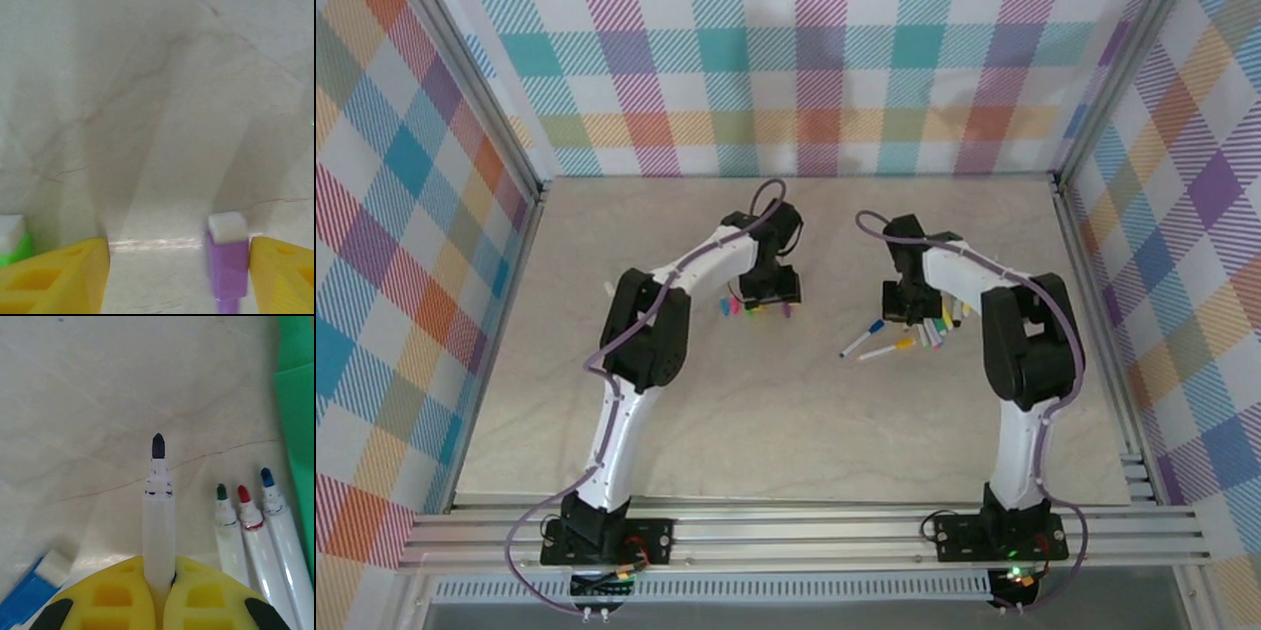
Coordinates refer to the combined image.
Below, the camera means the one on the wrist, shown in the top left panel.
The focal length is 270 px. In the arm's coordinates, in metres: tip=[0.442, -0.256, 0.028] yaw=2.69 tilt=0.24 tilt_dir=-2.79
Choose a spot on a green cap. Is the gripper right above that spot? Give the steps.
Green cap: pixel (0, 249)
Where the gripper would land: (176, 244)
Error right in the picture ≈ -0.053 m
Error up in the picture ≈ 0.010 m
Picture right, in the arm's axes = (cos(yaw), sin(yaw)) = (cos(2.69), sin(2.69)) = (-0.900, 0.436)
Picture up, in the arm's axes = (-sin(yaw), cos(yaw)) = (-0.436, -0.900)
Move = error right × picture right + error up × picture up = -0.053 × (-0.900, 0.436) + 0.010 × (-0.436, -0.900) = (0.043, -0.032) m
Target = tip + move = (0.442, -0.256) + (0.043, -0.032) = (0.485, -0.288) m
Distance to move = √(0.043² + (-0.032)²) = 0.054 m
Lined up (within 0.02 m)? 0.054 ≥ 0.02, so no
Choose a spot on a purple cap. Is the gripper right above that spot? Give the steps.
Purple cap: pixel (227, 262)
Where the gripper would land: (176, 244)
Error right in the picture ≈ 0.015 m
Error up in the picture ≈ -0.002 m
Picture right, in the arm's axes = (cos(yaw), sin(yaw)) = (cos(2.69), sin(2.69)) = (-0.900, 0.436)
Picture up, in the arm's axes = (-sin(yaw), cos(yaw)) = (-0.436, -0.900)
Move = error right × picture right + error up × picture up = 0.015 × (-0.900, 0.436) + (-0.002) × (-0.436, -0.900) = (-0.013, 0.008) m
Target = tip + move = (0.442, -0.256) + (-0.013, 0.008) = (0.429, -0.248) m
Distance to move = √((-0.013)² + 0.008²) = 0.015 m
Lined up (within 0.02 m)? 0.015 < 0.02, so yes
